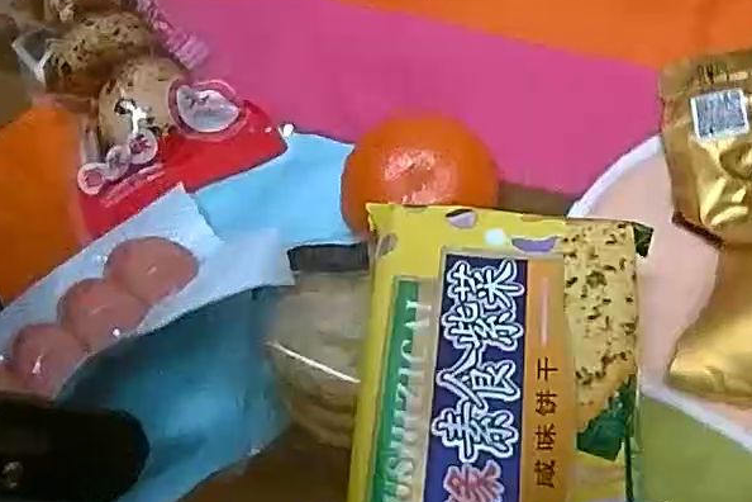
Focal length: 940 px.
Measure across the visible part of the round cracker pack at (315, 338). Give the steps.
Physical size ≈ 4.0 cm
Endpoints: (304, 433), (327, 246)
Size in the image = sqrt((327 - 304)^2 + (433 - 246)^2) = 188 px
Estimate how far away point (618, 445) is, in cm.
13.9
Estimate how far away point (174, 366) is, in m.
0.182
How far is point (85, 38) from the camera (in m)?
0.241
